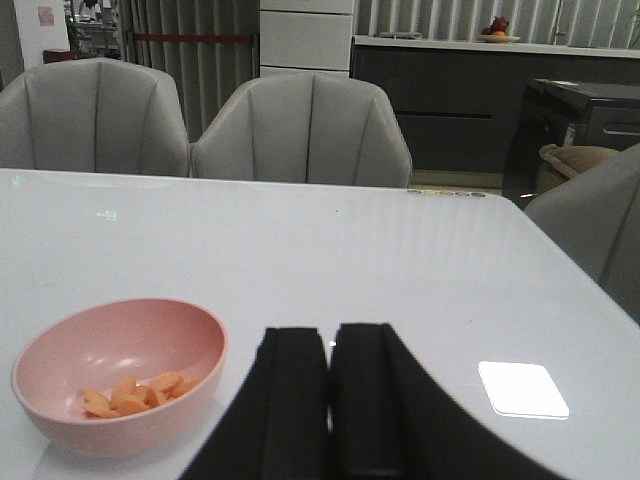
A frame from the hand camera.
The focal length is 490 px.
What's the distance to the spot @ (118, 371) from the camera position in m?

0.381

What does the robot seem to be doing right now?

Its dark gripper is over the table and holds nothing that can be seen, so the exact task isn't clear.

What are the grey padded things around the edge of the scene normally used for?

They look like chairs, which are used for sitting on.

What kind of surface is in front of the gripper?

It is a smooth white tabletop with grey padded chairs around it.

